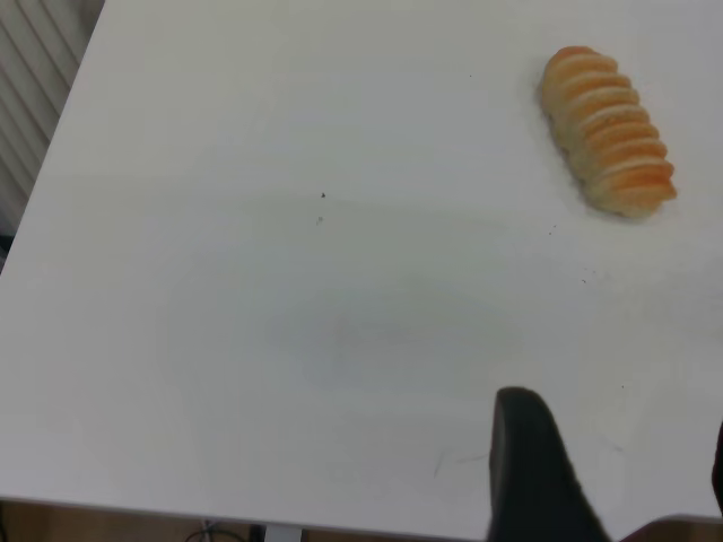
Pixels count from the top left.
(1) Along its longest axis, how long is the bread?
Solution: Approx. 5.7 inches
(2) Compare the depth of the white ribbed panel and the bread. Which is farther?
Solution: The white ribbed panel
